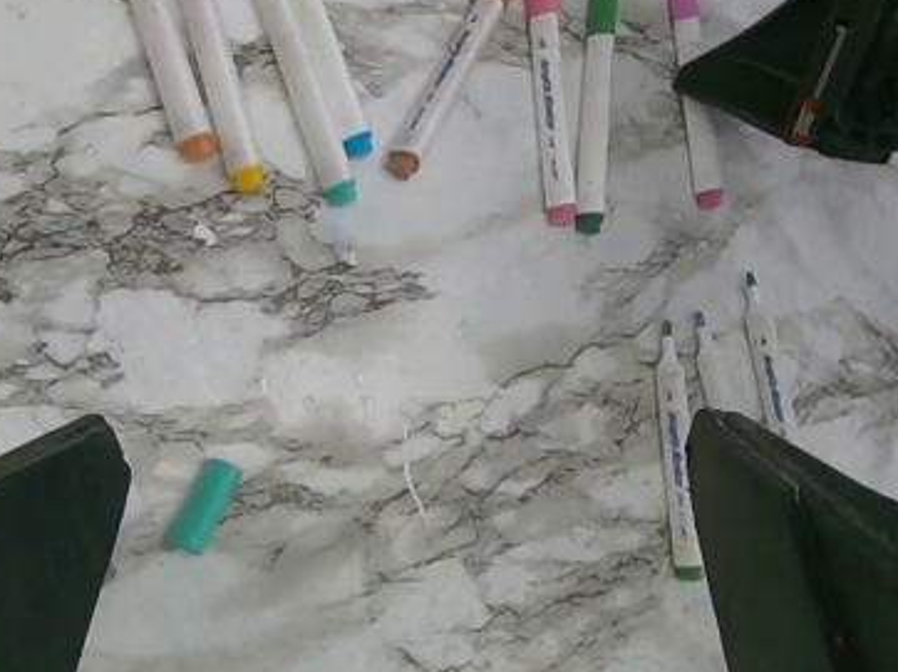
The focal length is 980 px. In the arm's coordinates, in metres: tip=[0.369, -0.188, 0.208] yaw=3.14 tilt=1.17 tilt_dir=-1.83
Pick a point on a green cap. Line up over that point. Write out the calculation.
Green cap: pixel (219, 479)
Going straight down, the gripper lands at: (122, 489)
Gap right in the picture ≈ 0.030 m
Gap up in the picture ≈ 0.003 m
Picture right, in the arm's axes = (cos(yaw), sin(yaw)) = (cos(3.14), sin(3.14)) = (-1.000, 0.002)
Picture up, in the arm's axes = (-sin(yaw), cos(yaw)) = (-0.002, -1.000)
Move = gap right · picture right + gap up · picture up = 0.030 · (-1.000, 0.002) + 0.003 · (-0.002, -1.000) = (-0.030, -0.003) m
Goal = tip + move = (0.369, -0.188) + (-0.030, -0.003) = (0.339, -0.191) m
Length of the move = √((-0.030)² + (-0.003)²) = 0.030 m
Already lined up (within 0.02 m)? 0.030 ≥ 0.02, so no
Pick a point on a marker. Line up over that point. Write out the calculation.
Marker: pixel (445, 88)
Going straight down, the gripper lands at: (122, 489)
Gap right in the picture ≈ 0.112 m
Gap up in the picture ≈ 0.158 m
Picture right, in the arm's axes = (cos(yaw), sin(yaw)) = (cos(3.14), sin(3.14)) = (-1.000, 0.002)
Picture up, in the arm's axes = (-sin(yaw), cos(yaw)) = (-0.002, -1.000)
Move = gap right · picture right + gap up · picture up = 0.112 · (-1.000, 0.002) + 0.158 · (-0.002, -1.000) = (-0.112, -0.158) m
Goal = tip + move = (0.369, -0.188) + (-0.112, -0.158) = (0.257, -0.346) m
Length of the move = √((-0.112)² + (-0.158)²) = 0.194 m
Already lined up (within 0.02 m)? 0.194 ≥ 0.02, so no
